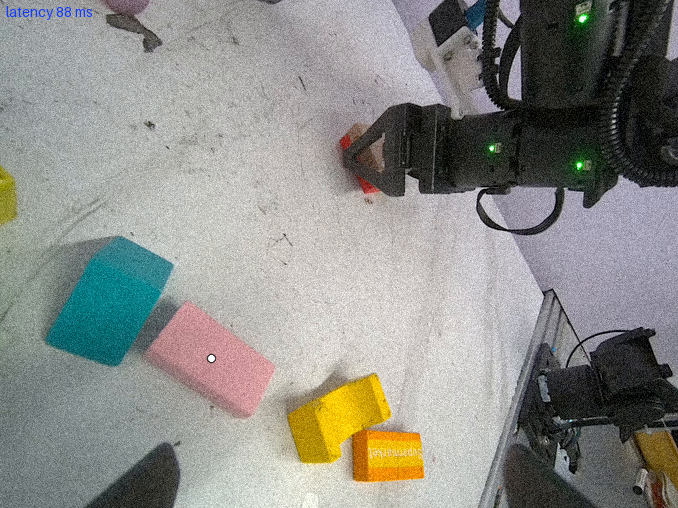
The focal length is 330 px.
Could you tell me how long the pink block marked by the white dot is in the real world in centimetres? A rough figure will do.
Approx. 6 cm
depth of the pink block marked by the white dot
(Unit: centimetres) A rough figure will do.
Approx. 17 cm
